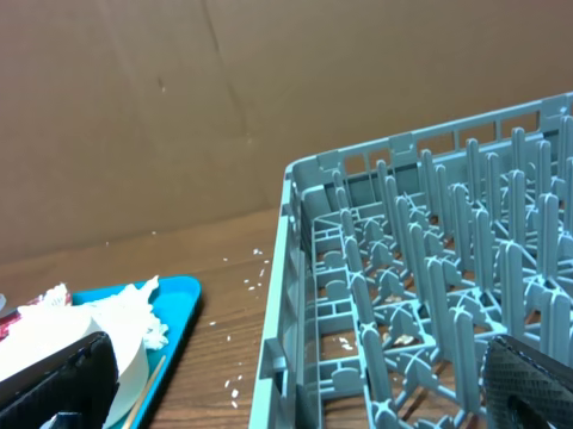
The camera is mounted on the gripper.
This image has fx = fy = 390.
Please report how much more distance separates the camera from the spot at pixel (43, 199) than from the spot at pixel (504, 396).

24 in.

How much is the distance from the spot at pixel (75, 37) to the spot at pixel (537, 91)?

26 in.

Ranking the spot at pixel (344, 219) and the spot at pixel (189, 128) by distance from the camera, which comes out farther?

The spot at pixel (189, 128).

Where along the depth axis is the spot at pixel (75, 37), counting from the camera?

22 in.

